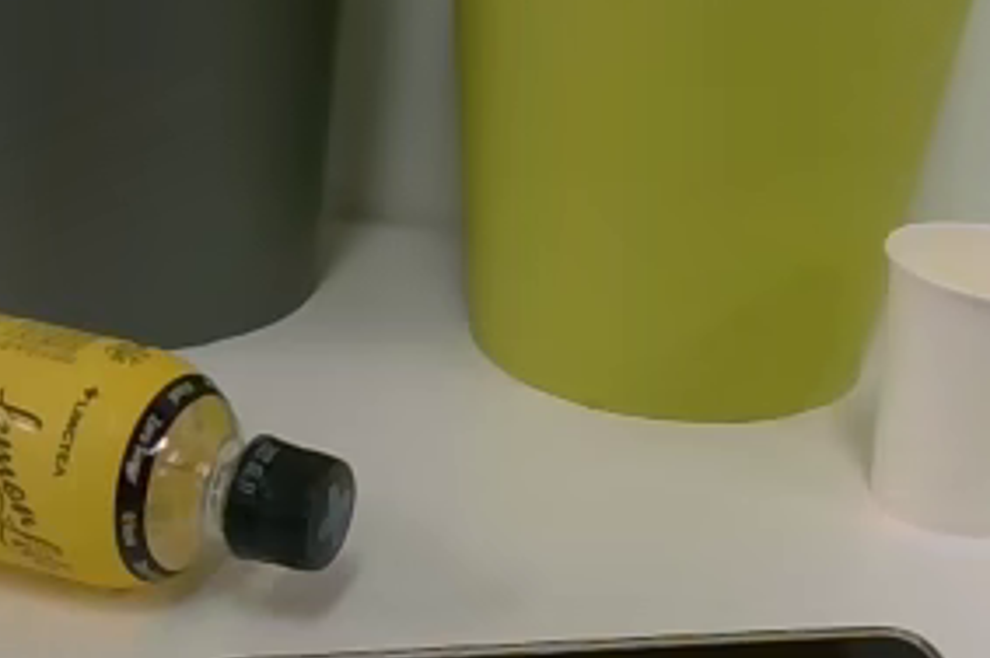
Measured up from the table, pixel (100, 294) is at 2.2 centimeters.
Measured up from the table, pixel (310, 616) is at 0.0 centimeters.
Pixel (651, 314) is 3.9 centimeters above the table.
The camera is 21.1 centimeters above the table.
